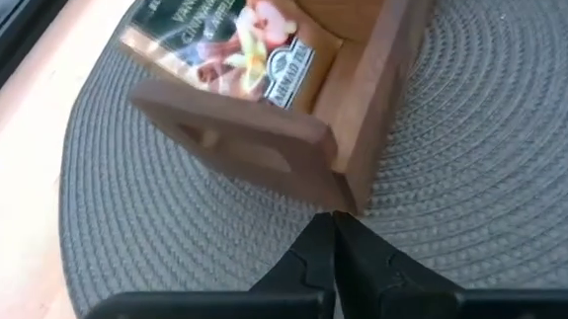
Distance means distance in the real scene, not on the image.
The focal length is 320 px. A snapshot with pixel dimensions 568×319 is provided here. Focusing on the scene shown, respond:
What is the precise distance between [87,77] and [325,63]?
0.176 metres

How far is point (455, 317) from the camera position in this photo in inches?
1.39

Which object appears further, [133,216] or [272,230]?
[133,216]

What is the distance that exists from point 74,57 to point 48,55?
30 mm

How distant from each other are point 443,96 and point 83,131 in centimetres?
20.7

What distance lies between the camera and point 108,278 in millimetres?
154

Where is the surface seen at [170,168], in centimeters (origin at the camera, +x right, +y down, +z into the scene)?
(-5.9, 0.5, 17.0)

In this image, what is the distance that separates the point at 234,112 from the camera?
0.280 ft

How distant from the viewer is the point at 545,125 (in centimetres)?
12.0

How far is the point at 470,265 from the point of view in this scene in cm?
10.9

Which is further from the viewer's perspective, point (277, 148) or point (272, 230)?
point (272, 230)

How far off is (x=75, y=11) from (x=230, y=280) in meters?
0.267

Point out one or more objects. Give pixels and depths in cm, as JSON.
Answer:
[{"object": "green-and-tan sachet", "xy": [227, 38], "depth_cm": 12.7}]

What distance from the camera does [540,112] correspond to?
0.123 m

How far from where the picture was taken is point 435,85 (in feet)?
0.467

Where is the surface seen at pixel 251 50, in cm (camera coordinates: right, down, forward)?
(-1.3, -4.4, 13.0)

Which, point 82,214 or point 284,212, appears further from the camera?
point 82,214

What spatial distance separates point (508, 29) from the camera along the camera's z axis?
0.142 m
